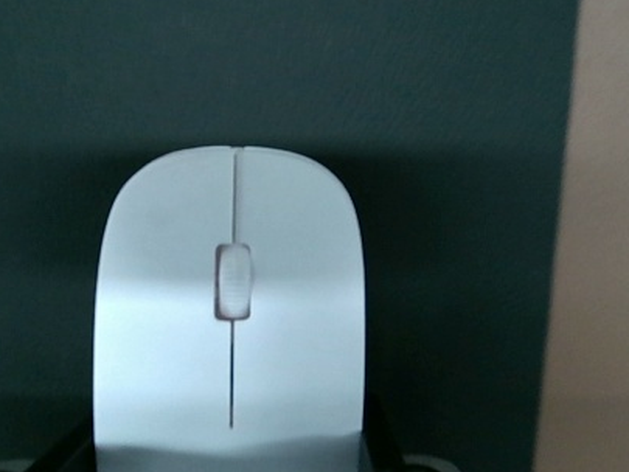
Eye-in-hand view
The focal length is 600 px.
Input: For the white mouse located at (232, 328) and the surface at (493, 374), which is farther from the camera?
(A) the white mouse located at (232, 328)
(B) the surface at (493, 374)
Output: B
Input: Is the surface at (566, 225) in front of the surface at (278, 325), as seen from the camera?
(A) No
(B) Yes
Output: A
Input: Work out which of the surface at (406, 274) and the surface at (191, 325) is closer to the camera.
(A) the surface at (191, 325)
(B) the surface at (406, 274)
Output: A
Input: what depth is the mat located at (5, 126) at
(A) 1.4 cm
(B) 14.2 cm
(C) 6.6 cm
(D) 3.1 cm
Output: B
